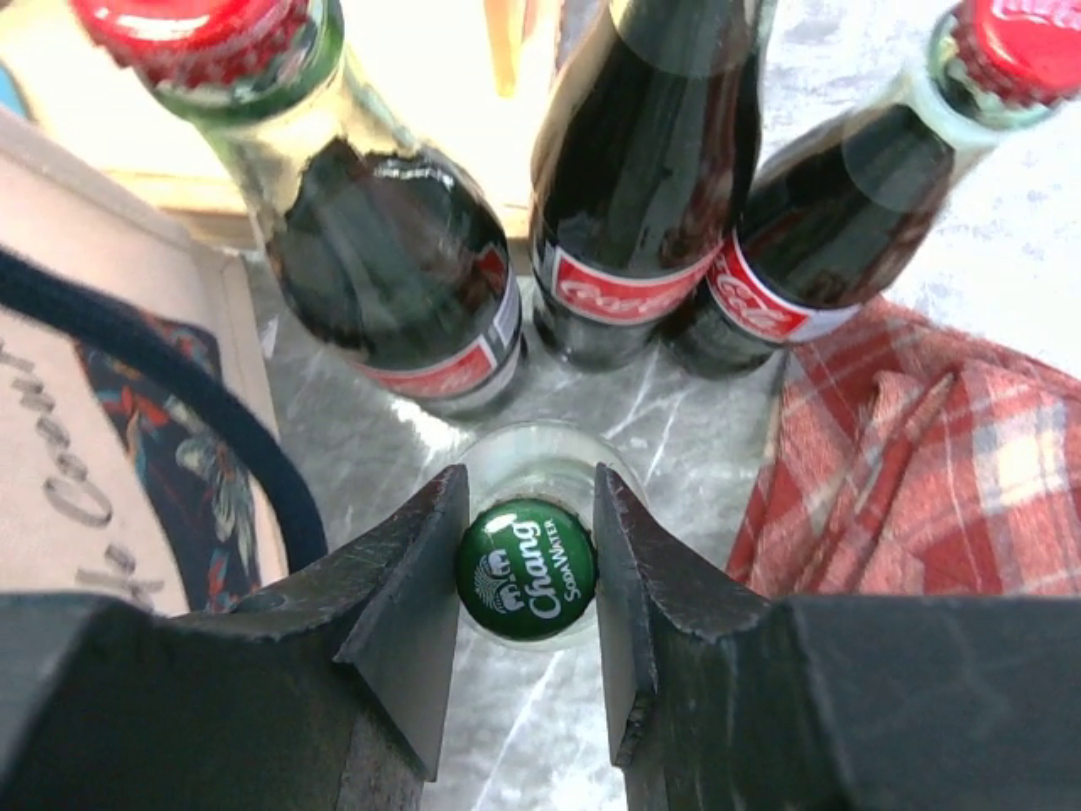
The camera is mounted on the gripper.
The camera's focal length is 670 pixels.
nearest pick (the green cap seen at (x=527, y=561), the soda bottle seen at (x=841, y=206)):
The green cap
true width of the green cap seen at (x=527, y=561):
2.6 cm
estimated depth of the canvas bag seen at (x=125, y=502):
17.9 cm
